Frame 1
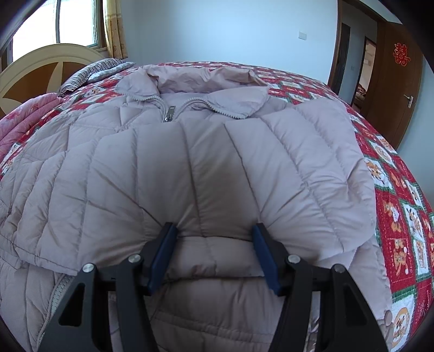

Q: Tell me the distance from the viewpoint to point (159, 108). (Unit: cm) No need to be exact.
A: 24
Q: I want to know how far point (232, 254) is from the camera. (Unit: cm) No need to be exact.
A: 9
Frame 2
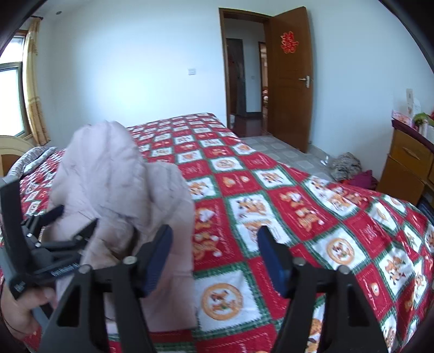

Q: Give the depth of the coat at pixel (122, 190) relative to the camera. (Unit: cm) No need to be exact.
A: 16
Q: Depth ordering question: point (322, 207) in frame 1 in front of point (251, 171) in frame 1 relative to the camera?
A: Yes.
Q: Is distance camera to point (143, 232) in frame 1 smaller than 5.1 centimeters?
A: No.
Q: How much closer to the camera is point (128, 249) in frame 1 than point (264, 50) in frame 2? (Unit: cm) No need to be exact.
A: 293
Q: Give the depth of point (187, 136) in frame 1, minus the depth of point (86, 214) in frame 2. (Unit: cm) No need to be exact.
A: -3
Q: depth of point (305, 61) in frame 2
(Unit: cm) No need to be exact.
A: 132
